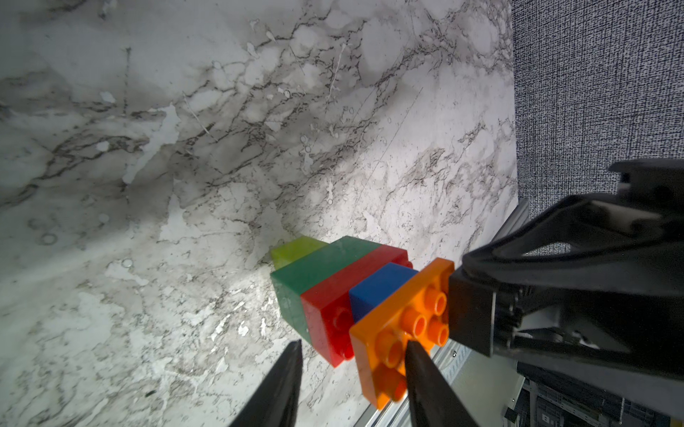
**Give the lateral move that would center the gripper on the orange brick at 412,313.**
Right by 0.8 in.

